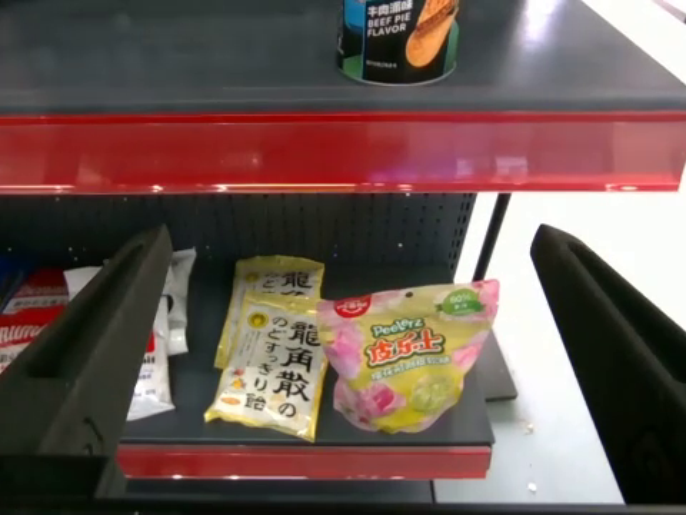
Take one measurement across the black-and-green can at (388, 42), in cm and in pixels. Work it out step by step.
Real size ≈ 6.0 cm
Edge pixels: (337, 42), (456, 42)
Apparent size = 456 − 337 = 119 px
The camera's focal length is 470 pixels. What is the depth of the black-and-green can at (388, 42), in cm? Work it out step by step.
Depth = focal length × real size ÷ apparent size = 470 × 6.0 ÷ 119 = 23.7 cm
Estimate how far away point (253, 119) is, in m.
0.233
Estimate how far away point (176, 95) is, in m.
0.245
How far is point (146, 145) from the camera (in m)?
0.239
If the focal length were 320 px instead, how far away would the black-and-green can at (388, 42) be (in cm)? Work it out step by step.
Depth = focal length × real size ÷ apparent size = 320 × 6.0 ÷ 119 = 16.1 cm
